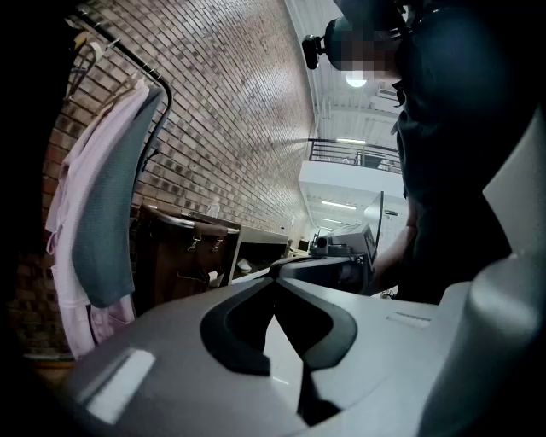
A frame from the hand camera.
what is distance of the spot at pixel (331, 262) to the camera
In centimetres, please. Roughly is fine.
Its depth is about 14 centimetres.

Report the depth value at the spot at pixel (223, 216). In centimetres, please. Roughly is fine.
That's 109 centimetres.

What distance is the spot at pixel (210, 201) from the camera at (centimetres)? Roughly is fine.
About 92 centimetres.

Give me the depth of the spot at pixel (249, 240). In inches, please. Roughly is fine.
Approximately 25 inches.

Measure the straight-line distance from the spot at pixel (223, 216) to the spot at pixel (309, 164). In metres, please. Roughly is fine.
That's roughly 2.79 metres.

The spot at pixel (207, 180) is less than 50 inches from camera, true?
yep

